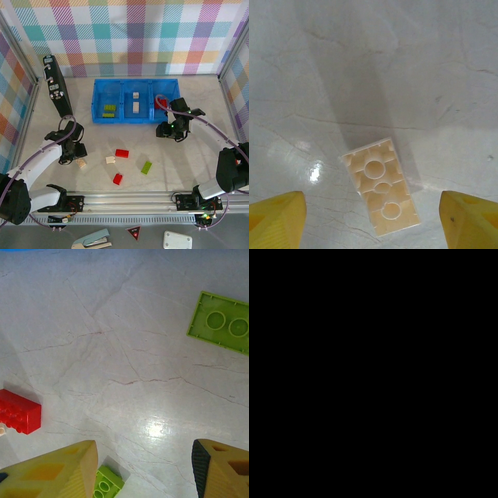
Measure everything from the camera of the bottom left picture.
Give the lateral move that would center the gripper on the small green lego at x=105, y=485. left: 4.1 cm
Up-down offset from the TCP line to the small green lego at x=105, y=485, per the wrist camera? down: 13.1 cm
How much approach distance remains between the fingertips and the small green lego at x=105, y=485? 7.4 cm
